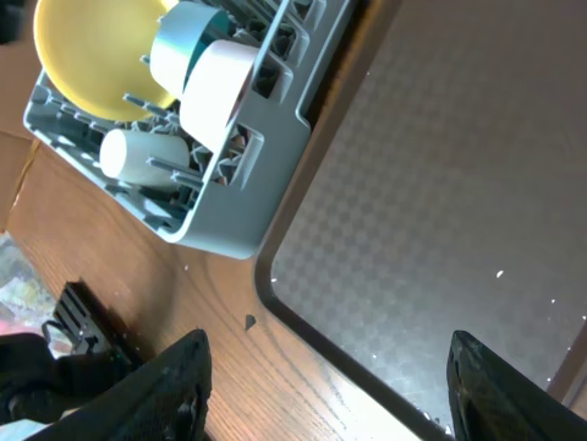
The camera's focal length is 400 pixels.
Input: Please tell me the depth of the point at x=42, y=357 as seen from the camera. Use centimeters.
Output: Depth: 46.5 cm.
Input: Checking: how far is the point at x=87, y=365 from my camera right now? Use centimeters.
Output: The point at x=87, y=365 sits about 50.5 cm away.
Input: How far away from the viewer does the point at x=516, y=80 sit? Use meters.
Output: 0.318 m, roughly.
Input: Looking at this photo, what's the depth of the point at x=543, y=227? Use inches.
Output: Somewhere near 11.3 in.
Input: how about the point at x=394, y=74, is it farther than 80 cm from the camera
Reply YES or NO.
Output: NO
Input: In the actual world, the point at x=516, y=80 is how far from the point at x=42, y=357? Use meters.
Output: 0.561 m
